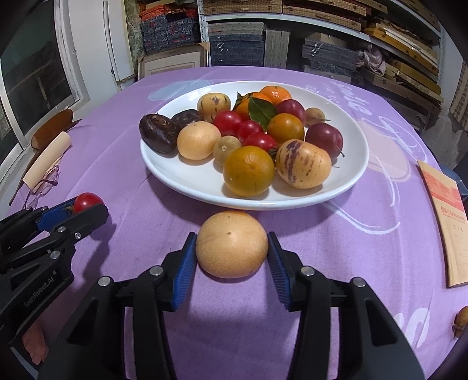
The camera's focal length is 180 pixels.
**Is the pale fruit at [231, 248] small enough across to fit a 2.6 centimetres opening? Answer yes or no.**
No.

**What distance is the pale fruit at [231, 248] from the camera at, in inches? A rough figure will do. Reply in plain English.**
From the viewpoint of this photo, the pale fruit at [231, 248] is 4 inches away.

